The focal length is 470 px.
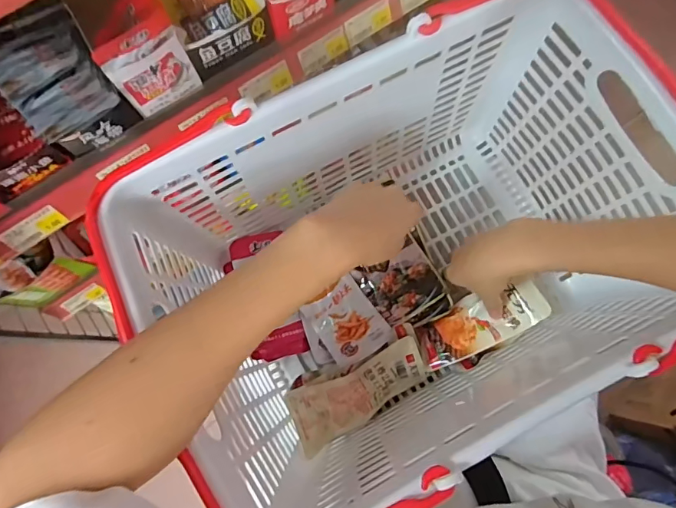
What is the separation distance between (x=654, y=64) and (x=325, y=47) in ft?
1.059

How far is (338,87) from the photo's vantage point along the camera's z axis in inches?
15.13

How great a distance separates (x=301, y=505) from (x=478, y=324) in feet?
0.844

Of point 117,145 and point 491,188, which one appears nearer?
point 117,145

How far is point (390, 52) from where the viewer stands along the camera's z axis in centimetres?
37.3

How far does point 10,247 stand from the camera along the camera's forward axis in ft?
1.598

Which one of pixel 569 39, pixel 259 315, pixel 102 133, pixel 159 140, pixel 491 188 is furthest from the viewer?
pixel 491 188

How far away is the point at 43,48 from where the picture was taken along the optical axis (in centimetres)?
40.1

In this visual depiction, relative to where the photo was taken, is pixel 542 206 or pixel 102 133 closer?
pixel 102 133

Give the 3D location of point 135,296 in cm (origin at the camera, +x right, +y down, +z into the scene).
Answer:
(-14.5, 3.0, 34.0)

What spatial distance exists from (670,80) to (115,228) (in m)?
0.435

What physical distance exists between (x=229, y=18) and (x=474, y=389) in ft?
1.528

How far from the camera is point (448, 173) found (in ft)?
1.869

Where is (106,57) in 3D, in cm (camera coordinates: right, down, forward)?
(-18.6, -15.9, 37.9)

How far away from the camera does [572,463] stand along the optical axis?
1.566 ft

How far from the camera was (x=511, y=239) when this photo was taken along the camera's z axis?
0.394 m

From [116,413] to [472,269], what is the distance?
311 mm

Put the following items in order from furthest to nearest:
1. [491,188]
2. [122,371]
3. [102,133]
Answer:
[491,188]
[102,133]
[122,371]

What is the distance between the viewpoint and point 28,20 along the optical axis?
1.295 feet

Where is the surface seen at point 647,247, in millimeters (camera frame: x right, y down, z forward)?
(220, -5, 324)

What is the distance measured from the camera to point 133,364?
0.282 m

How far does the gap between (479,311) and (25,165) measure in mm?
469

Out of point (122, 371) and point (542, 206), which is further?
point (542, 206)
